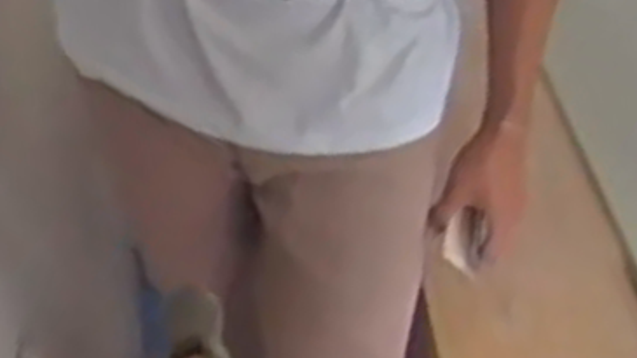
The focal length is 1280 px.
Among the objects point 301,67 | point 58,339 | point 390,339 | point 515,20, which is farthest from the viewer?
point 58,339

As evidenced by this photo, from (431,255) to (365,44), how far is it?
0.271m

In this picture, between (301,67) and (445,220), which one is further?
(445,220)

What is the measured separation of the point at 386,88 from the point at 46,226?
2.140 feet

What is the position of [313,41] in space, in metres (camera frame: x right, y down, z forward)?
(-0.004, -0.113, 1.052)

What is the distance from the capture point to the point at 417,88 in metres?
1.104

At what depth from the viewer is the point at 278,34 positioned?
1.045m

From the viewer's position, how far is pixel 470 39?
5.276ft

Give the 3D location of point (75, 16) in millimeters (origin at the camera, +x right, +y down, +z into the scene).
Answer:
(-207, -139, 1100)

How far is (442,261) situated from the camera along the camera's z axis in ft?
4.067

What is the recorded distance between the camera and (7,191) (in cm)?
156.0

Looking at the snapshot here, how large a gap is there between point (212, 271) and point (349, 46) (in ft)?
1.244

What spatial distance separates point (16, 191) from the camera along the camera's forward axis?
5.141ft

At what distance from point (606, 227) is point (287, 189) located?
38.7 centimetres

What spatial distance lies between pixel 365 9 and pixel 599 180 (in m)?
0.457

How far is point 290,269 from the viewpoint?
1.234m

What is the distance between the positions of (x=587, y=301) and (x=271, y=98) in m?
0.420

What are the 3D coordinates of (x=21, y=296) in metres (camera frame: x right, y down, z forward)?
(-0.349, 0.137, 1.533)

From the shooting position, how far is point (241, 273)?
1.382 metres

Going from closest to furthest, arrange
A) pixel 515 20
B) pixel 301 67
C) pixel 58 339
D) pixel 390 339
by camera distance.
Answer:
pixel 301 67
pixel 515 20
pixel 390 339
pixel 58 339

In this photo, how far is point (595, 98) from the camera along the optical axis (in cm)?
161.1

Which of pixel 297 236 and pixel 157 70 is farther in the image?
pixel 297 236

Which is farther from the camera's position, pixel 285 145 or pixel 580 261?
pixel 580 261
